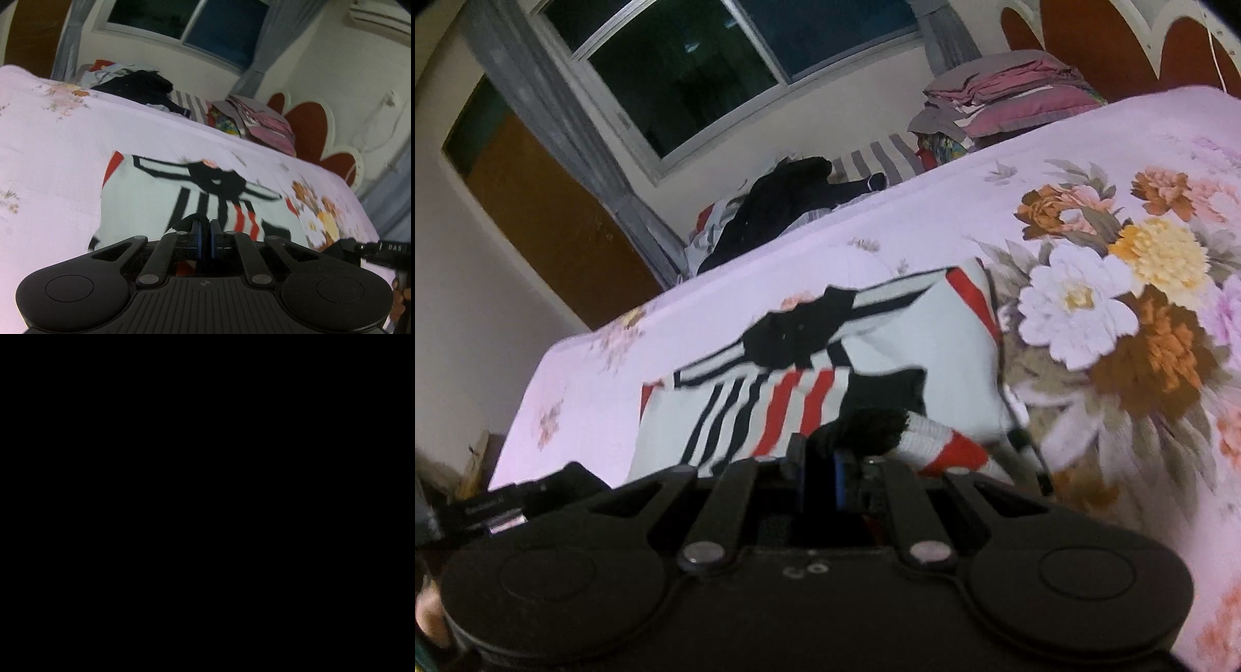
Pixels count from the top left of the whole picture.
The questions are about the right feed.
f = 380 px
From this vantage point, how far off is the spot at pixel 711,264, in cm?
127.4
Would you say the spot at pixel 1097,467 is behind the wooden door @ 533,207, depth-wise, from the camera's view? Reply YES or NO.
NO
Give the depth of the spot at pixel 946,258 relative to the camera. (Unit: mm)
418
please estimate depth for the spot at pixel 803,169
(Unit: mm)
1359
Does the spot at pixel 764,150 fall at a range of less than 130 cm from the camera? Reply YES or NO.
NO
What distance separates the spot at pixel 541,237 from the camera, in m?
1.994
